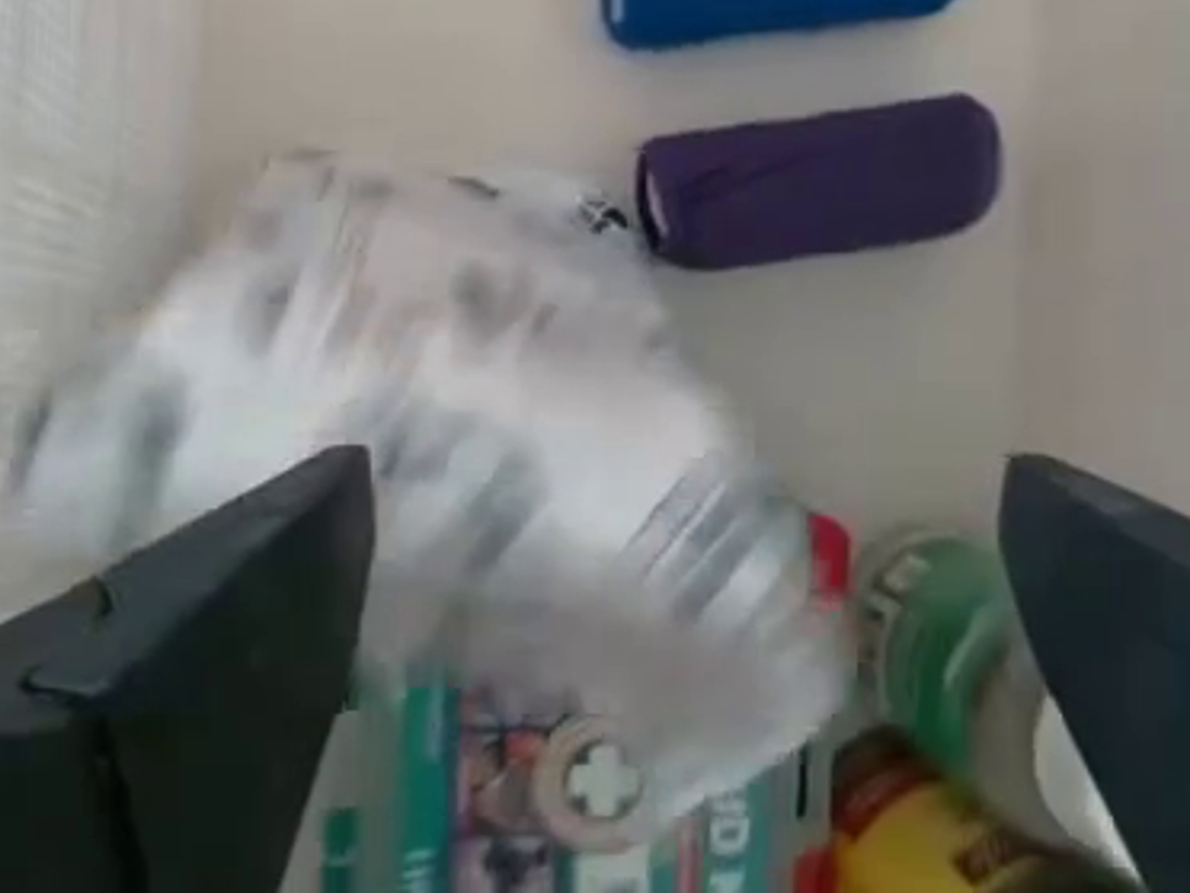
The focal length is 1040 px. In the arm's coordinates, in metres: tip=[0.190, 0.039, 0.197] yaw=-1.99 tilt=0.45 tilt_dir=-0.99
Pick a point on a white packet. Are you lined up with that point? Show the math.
White packet: pixel (430, 462)
Going straight down, the gripper lands at: (567, 450)
Gap right in the picture ≈ -0.022 m
Gap up in the picture ≈ -0.001 m
Picture right, in the arm's axes = (cos(yaw), sin(yaw)) = (cos(-1.99), sin(-1.99)) = (-0.407, -0.913)
Picture up, in the arm's axes = (-sin(yaw), cos(yaw)) = (0.913, -0.407)
Move = gap right × picture right + gap up × picture up = -0.022 × (-0.407, -0.913) + (-0.001) × (0.913, -0.407) = (0.008, 0.020) m
Target = tip + move = (0.190, 0.039) + (0.008, 0.020) = (0.198, 0.059) m
Distance to move = √(0.008² + 0.020²) = 0.022 m
Lined up (within 0.02 m)? 0.022 ≥ 0.02, so no
